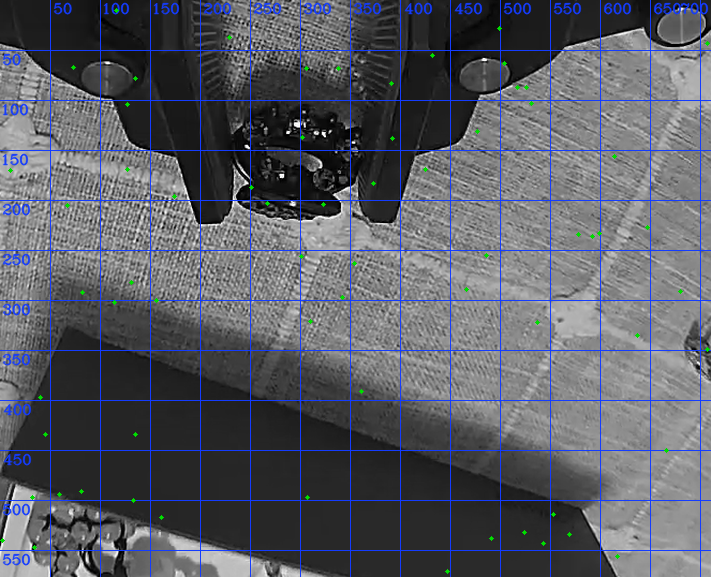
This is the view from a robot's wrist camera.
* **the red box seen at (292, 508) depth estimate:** 14.0 centimeters
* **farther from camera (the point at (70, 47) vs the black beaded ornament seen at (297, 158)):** the black beaded ornament seen at (297, 158)
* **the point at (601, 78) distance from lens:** 14.5 centimeters
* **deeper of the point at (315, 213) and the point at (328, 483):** the point at (328, 483)
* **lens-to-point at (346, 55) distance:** 13.7 centimeters
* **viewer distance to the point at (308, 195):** 12.5 centimeters
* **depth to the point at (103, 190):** 14.0 centimeters
